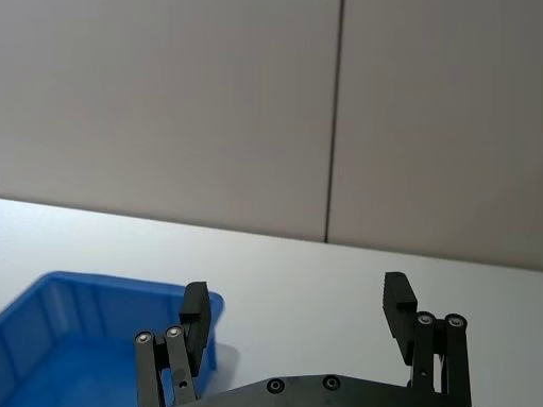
Input: Could you estimate how far the spot at (2, 94) is from the camera? Use a full sentence.
Output: The camera depth at the spot at (2, 94) is 618 millimeters.
Input: So which is further, the spot at (231, 34) or the spot at (121, 315)? Use a full sentence.
Output: Depth comparison of the spot at (231, 34) and the spot at (121, 315): the farther is the spot at (231, 34).
Input: From this vantage point, how far off is the spot at (135, 36)? Use a full sentence.
Output: Seen from the camera, the spot at (135, 36) lies at a depth of 530 millimeters.
Input: How much greater is the camera distance to the spot at (231, 213) than to the spot at (310, 96)? Use a full sentence.
Output: The depth gap between the spot at (310, 96) and the farther spot at (231, 213) is 109 millimeters.
Input: What distance separates the spot at (135, 36) from the spot at (2, 94)? Reply in plain English.
Output: Straight-line distance, the spot at (135, 36) to the spot at (2, 94): 246 millimeters.
